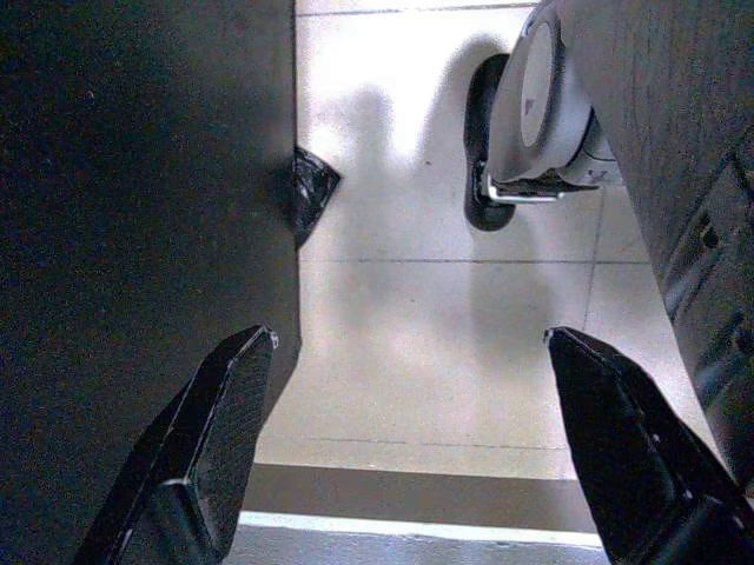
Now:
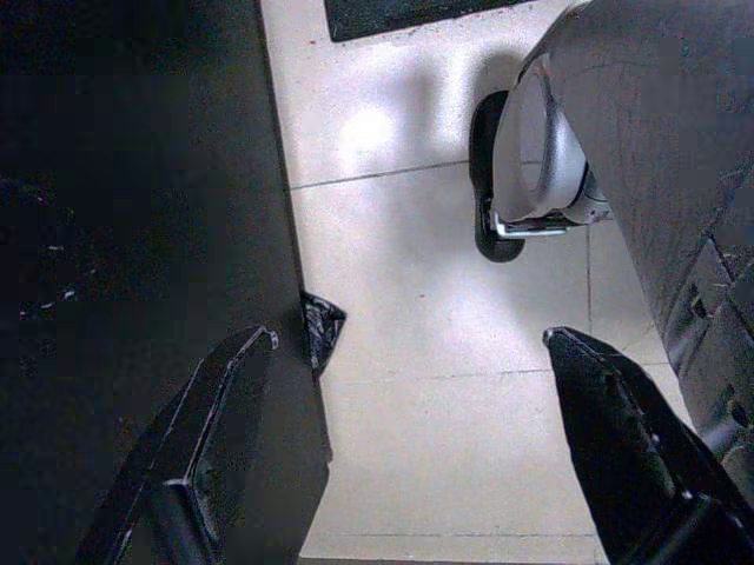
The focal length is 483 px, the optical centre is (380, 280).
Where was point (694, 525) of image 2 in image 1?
on the gripper
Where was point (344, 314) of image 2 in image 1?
[338, 177]
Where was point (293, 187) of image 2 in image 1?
[301, 14]
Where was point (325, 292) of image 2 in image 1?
[320, 148]
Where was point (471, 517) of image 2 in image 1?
[441, 424]
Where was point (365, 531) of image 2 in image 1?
[326, 436]
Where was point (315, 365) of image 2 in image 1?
[299, 229]
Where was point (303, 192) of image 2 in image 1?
[310, 19]
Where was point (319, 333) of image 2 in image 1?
[308, 193]
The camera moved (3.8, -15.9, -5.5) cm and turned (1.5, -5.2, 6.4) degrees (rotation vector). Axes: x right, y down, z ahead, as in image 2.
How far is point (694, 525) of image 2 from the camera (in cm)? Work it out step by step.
In image 1: it moves with the camera, so can't triangulate
Depth by eye ≈ 6.5 cm
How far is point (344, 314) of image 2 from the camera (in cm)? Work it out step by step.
In image 1: (338, 177)
Lens distortion: small
Corrected for the turn = (338, 177) rotated by (-1.5, 5.2, -6.4) degrees = (372, 193)
Disparity in y = 193 - 314 = -121 px
Pixels from centre = 193 - 280 = -87 px
Depth = (focal length · move down - pixels from centre · move ahead) / disparity = (483 · (-15.9) - (-87) · (-5.5)) / (-121) = (-7679.7 - 478.5) / (-121) = -8158.2 / (-121) = 67.4 cm
